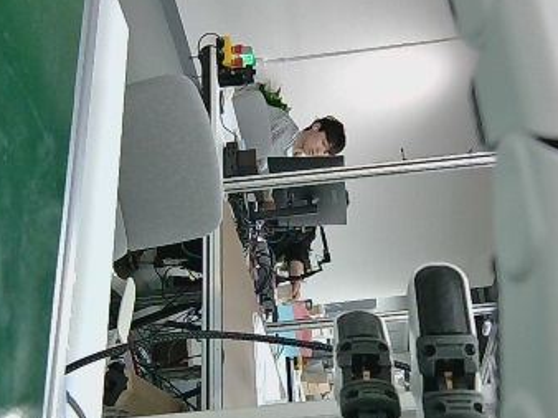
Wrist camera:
i need the depth for the surface at [529, 98]
Answer:
approx. 19.7 cm
Is the surface at [25, 311] nearer the camera than the surface at [525, 187], or is it the reverse?
Answer:
the surface at [525, 187]
Depth estimate for the surface at [27, 389], please.
Answer:
approx. 27.6 cm
What's the depth to the surface at [372, 370]?
Answer:
approx. 25.0 cm
